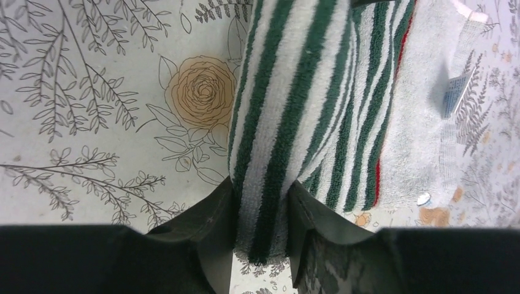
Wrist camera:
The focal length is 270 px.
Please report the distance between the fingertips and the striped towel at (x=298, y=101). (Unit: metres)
Approx. 0.055 meters.
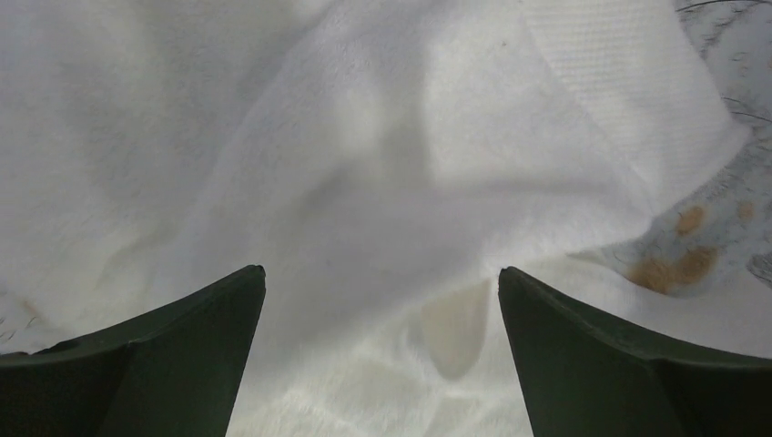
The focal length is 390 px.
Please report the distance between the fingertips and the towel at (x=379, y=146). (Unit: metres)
Approx. 0.090 meters.
